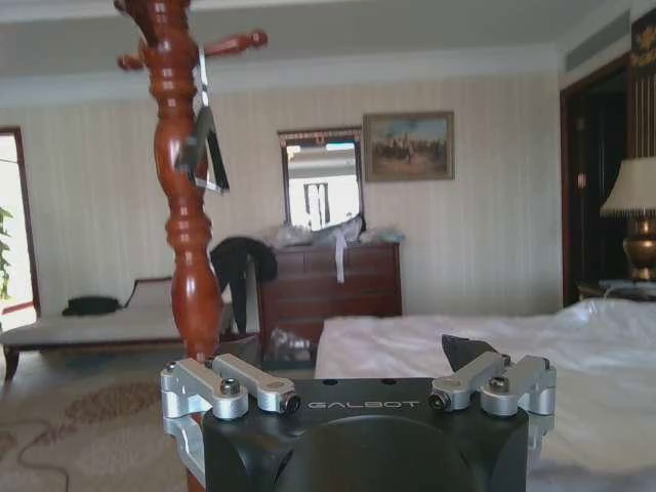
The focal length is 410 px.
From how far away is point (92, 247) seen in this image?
377.0cm

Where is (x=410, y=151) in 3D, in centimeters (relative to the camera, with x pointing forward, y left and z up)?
(367.5, -73.3, 90.9)

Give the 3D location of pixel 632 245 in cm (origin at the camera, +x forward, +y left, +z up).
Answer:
(241.1, -182.4, 3.3)

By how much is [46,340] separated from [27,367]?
1.807ft

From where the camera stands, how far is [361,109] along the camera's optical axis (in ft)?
12.019

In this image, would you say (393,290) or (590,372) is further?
(393,290)

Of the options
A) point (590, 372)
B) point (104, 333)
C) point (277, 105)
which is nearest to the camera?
point (590, 372)

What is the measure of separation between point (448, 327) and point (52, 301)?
3.792 m

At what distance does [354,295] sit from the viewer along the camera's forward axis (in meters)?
3.286

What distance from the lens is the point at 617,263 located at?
136.11 inches

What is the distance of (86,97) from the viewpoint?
12.089 ft

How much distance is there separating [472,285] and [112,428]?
305.0 centimetres

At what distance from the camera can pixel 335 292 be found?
3.286m

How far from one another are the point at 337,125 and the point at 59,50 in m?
2.303

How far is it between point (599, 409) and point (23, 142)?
466.7cm

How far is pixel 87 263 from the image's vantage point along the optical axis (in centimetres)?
377.8

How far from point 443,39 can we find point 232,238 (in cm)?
240.2

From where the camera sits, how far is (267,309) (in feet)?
10.887

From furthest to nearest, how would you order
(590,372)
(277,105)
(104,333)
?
(277,105)
(104,333)
(590,372)

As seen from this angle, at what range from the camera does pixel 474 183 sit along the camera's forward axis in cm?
370.6

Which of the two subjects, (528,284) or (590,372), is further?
(528,284)

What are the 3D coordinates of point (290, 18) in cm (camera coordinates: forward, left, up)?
(287.6, 28.3, 166.4)

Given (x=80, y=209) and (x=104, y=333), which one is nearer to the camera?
(x=104, y=333)
